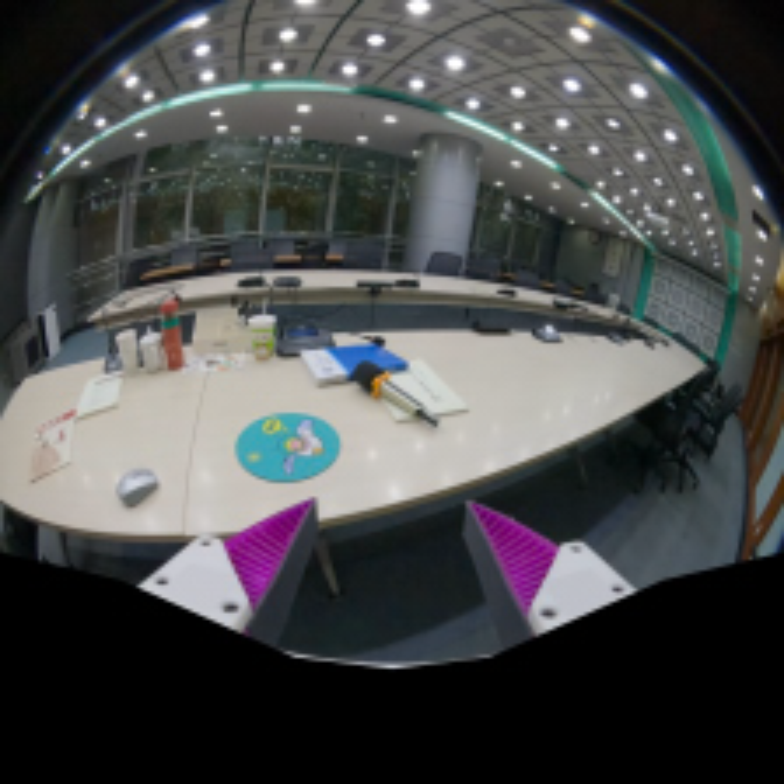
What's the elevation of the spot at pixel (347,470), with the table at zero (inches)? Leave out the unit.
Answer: 0
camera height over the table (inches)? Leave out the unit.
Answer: 16
